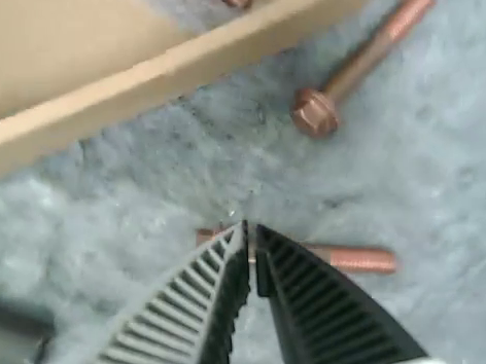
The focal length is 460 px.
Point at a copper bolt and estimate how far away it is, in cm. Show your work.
Pixel: (314, 115)
Edges: (301, 129), (402, 2)
Size in pixels = √((402 - 301)² + (129 - 2)²) = 162 px
Real size ≈ 5.6 cm
Distance = focal length · real size / size in pixels = 460 · 5.6 / 162 = 15.9 cm
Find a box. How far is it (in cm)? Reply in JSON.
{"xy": [72, 55], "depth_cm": 15.5}
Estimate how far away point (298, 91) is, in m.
0.157
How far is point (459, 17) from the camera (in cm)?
16.0
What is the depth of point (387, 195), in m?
0.162
